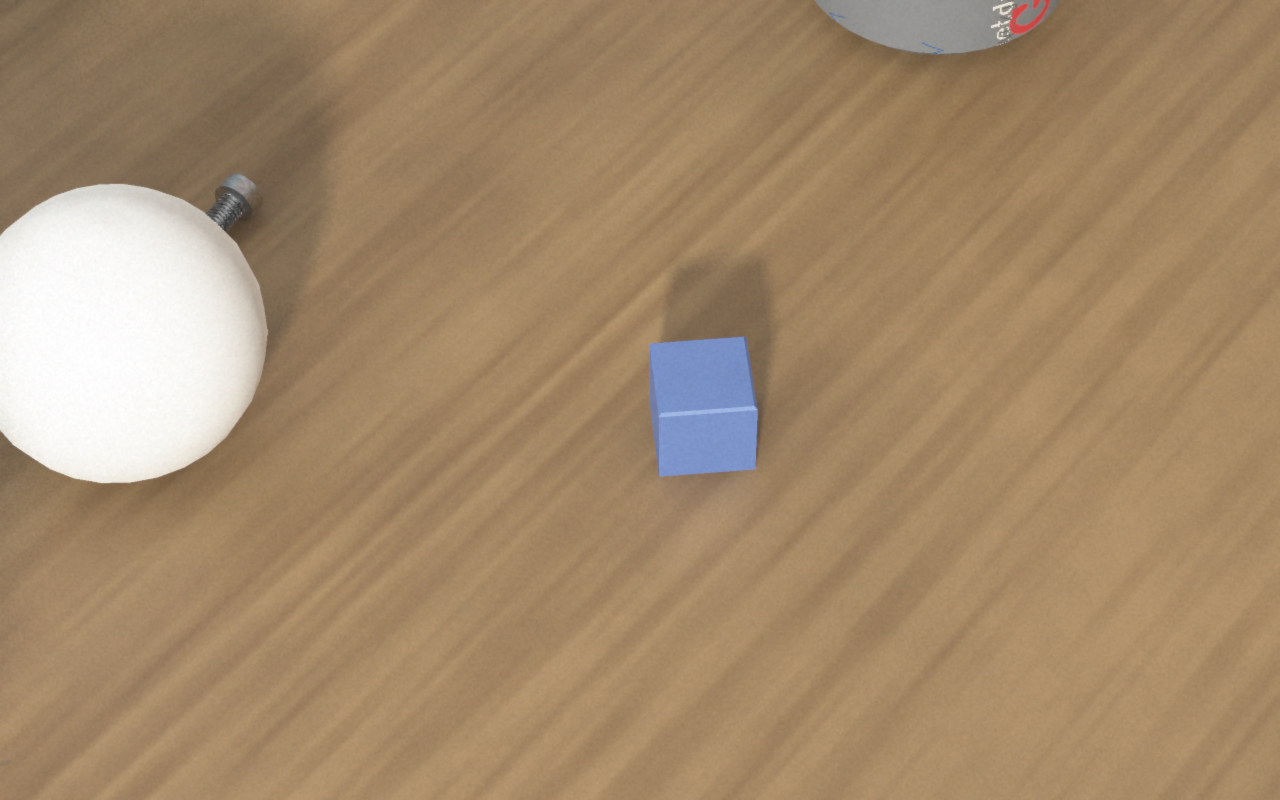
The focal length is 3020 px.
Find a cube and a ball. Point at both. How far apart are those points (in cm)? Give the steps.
Cube: at (703, 406), depth ≈ 57.4 cm
Ball: at (124, 333), depth ≈ 54.7 cm
Difference across the image ≈ 10.6 cm
Depth difference = 57.4 - 54.7 = 2.7 cm
Total distance = √(difference across the image² + depth difference²) = √(10.6² + 2.7²) = 10.9 cm
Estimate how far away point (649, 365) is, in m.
0.591
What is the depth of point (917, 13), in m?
0.649
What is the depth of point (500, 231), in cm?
63.1
